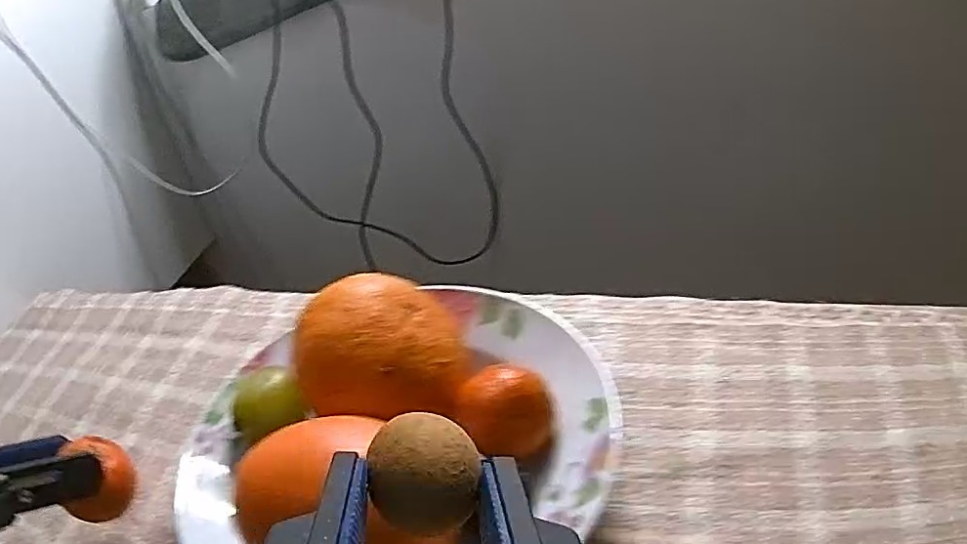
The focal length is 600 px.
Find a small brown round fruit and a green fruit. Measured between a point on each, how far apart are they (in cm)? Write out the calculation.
Small brown round fruit: at (425, 464), depth ≈ 11.7 cm
Green fruit: at (268, 397), depth ≈ 24.5 cm
Offset in the image plane ≈ 6.4 cm
Depth offset = 24.5 − 11.7 = 12.8 cm
Distance = √(offset in the image plane² + depth offset²) = √(6.4² + 12.8²) = 14.3 cm
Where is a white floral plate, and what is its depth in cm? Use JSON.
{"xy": [507, 327], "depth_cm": 26.8}
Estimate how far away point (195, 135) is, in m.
0.67
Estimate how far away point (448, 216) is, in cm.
63.3
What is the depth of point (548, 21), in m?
0.47
